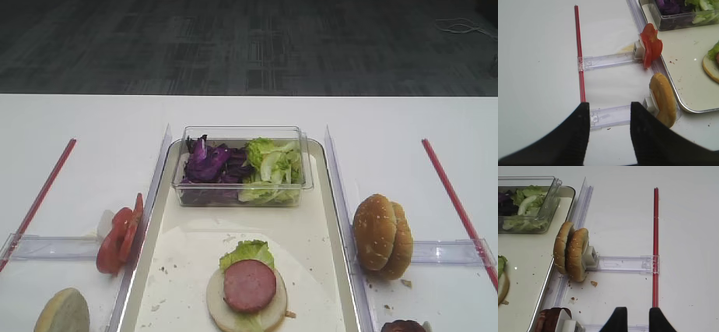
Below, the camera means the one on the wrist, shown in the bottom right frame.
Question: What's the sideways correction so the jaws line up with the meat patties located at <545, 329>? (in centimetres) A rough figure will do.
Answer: Left by 12 cm.

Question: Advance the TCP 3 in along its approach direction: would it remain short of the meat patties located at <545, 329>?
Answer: Yes.

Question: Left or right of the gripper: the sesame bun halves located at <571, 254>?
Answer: Left.

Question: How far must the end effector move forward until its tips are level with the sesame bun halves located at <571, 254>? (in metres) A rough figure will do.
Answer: 0.21 m.

